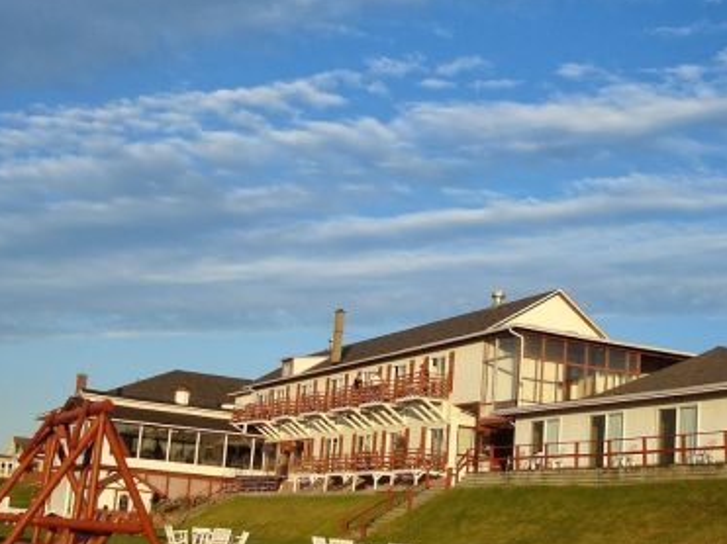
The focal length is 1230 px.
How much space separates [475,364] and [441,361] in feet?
9.26

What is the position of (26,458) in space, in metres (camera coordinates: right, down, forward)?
(-4.36, 2.43, 16.08)

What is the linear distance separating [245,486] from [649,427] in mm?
30558

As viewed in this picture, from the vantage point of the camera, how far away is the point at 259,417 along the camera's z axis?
7296 centimetres

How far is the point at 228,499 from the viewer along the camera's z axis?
6340 centimetres

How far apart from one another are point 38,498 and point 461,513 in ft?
95.9

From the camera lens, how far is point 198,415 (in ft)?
263

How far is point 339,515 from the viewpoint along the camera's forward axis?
159 ft

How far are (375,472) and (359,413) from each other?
605 cm

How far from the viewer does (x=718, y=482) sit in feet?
114

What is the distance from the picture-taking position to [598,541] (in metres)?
33.3

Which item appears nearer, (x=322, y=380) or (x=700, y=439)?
(x=700, y=439)

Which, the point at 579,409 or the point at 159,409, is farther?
the point at 159,409

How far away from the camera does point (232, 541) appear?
4064cm

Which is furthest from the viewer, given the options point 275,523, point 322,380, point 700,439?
point 322,380

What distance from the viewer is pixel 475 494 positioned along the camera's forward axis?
1749 inches

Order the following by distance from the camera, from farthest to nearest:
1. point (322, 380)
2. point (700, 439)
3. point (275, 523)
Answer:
1. point (322, 380)
2. point (275, 523)
3. point (700, 439)

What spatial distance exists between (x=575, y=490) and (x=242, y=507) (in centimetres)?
2364

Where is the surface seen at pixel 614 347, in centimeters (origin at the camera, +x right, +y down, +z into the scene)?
(1131, 341, 5491)

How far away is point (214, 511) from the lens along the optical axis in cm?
6114

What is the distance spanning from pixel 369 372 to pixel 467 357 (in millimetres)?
9396

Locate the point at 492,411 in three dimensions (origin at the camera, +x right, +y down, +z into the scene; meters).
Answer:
(5.52, 5.98, 52.13)

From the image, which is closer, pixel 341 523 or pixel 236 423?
pixel 341 523
